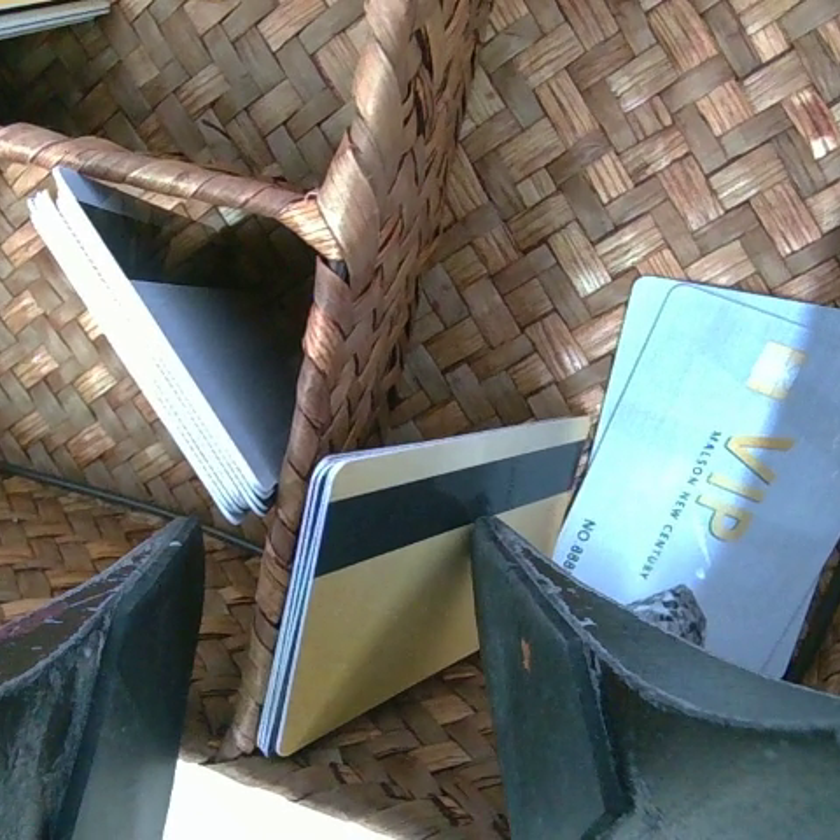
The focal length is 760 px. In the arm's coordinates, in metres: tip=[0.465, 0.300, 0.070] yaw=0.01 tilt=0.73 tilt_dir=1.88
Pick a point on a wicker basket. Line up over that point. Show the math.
Wicker basket: at (756, 147)
Going straight down, the gripper lands at: (337, 529)
Gap right in the image ~ 0.077 m
Gap up in the image ~ 0.075 m
Image right, in the arm's axes = (cos(yaw), sin(yaw)) = (cos(0.01), sin(0.01)) = (1.000, 0.010)
Image up, in the arm's axes = (-sin(yaw), cos(yaw)) = (-0.010, 1.000)
Move = gap right * image right + gap up * image up = 0.077 * (1.000, 0.010) + 0.075 * (-0.010, 1.000) = (0.076, 0.076) m
New position = tip + move = (0.465, 0.300) + (0.076, 0.076) = (0.541, 0.376) m
Length of the move = sqrt(0.076**2 + 0.076**2) = 0.107 m
Lined up already (within 0.02 m)? 0.107 >= 0.02, so no
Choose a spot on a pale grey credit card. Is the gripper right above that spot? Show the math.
Pale grey credit card: at (762, 415)
Going straight down, the gripper lands at: (337, 529)
Gap right in the image ~ 0.083 m
Gap up in the image ~ 0.021 m
Image right, in the arm's axes = (cos(yaw), sin(yaw)) = (cos(0.01), sin(0.01)) = (1.000, 0.010)
Image up, in the arm's axes = (-sin(yaw), cos(yaw)) = (-0.010, 1.000)
Move = gap right * image right + gap up * image up = 0.083 * (1.000, 0.010) + 0.021 * (-0.010, 1.000) = (0.083, 0.022) m
New position = tip + move = (0.465, 0.300) + (0.083, 0.022) = (0.548, 0.322) m
Length of the move = sqrt(0.083**2 + 0.022**2) = 0.086 m
Lined up (within 0.02 m)? 0.086 >= 0.02, so no
